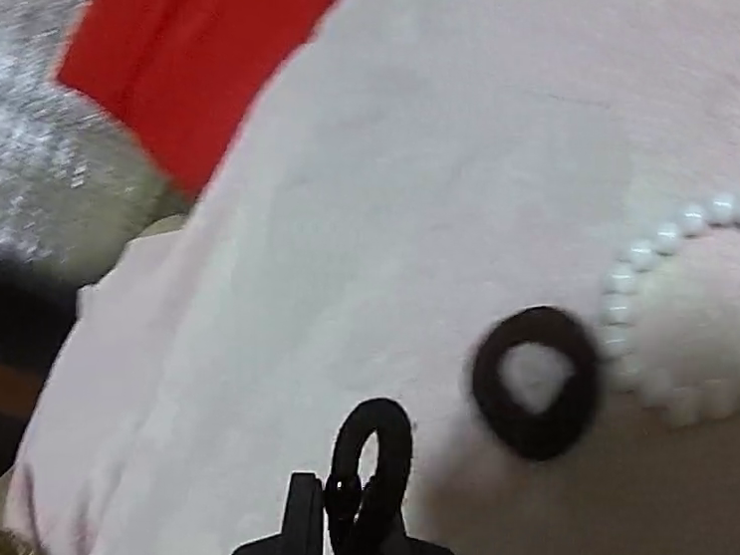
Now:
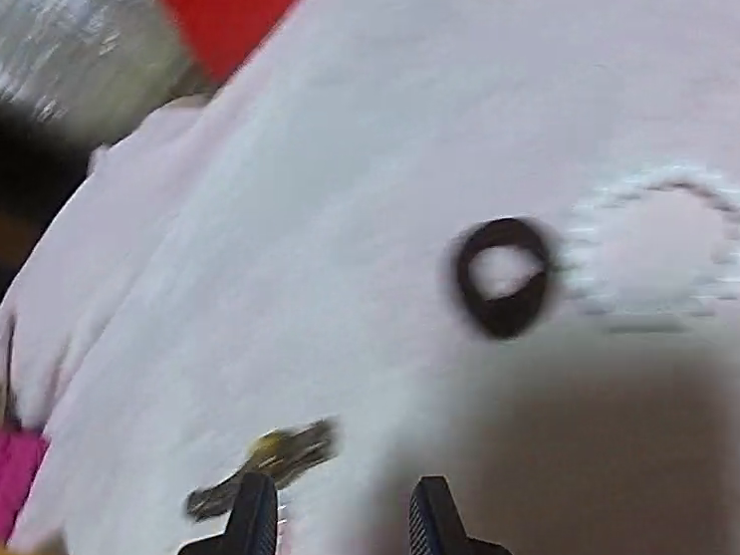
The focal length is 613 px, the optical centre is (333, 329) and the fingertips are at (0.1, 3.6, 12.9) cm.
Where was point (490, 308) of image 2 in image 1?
[529, 425]
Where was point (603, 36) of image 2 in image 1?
[585, 66]
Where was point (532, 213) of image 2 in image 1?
[554, 298]
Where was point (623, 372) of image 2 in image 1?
[703, 479]
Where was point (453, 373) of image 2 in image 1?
[499, 509]
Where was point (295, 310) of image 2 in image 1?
[310, 445]
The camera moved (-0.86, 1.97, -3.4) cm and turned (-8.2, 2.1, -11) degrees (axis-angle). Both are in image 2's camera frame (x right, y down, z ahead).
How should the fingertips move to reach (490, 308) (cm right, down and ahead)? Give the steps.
Match in image 1: (529, 425)
Lens distortion: too large to triangulate
Depth by eye ≈ 21.5 cm
Right of the camera = (x - centre x) × depth / focal length = (490 - 333) × 21.5 / 613 = 5.5 cm
Down from the camera = (y - centre y) × depth / focal length = (308 - 329) × 21.5 / 613 = -0.7 cm
From the fingertips = (right, down, depth) - fingertips = (5.5, -0.7, 21.5) - (0.1, 3.6, 12.9) = (5.4, -4.3, 8.6) cm
Would the fingertips close on that exact spot? no
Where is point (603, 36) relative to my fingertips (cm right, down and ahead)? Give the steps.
Match in image 1: (585, 66)
Lens distortion: too large to triangulate
Depth by eye ≈ 22.8 cm
Right of the camera ≈ 11.8 cm
Down from the camera ≈ -12.9 cm
From the fingertips = (right, down, depth) - fingertips = (11.8, -12.9, 22.8) - (0.1, 3.6, 12.9) = (11.7, -16.5, 9.9) cm
Would the fingertips close on that exact spot? no
